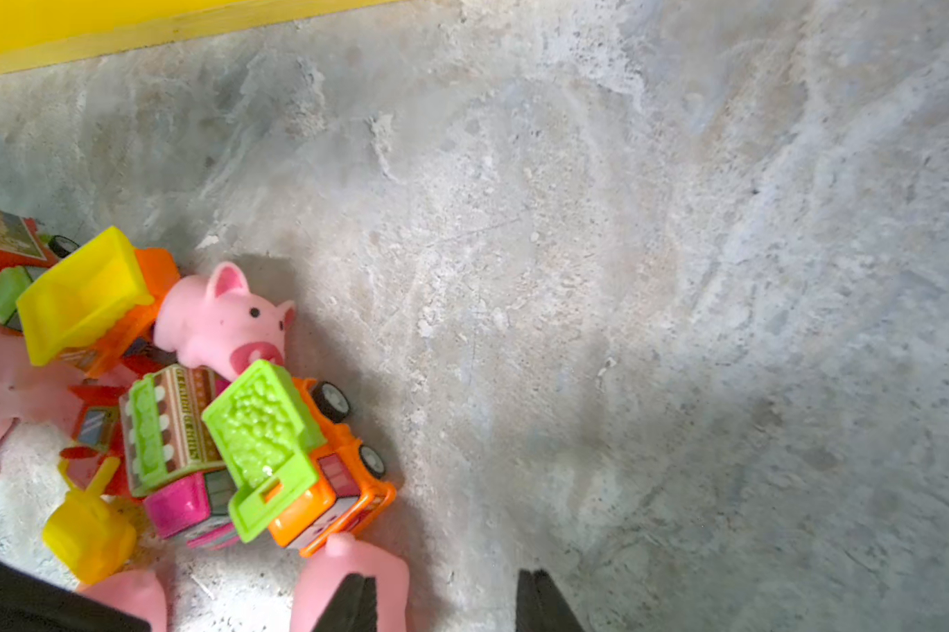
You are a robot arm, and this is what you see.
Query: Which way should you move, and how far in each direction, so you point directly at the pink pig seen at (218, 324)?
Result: left: 64 mm, up: 29 mm
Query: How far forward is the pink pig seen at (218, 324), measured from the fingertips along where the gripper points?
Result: 58 mm
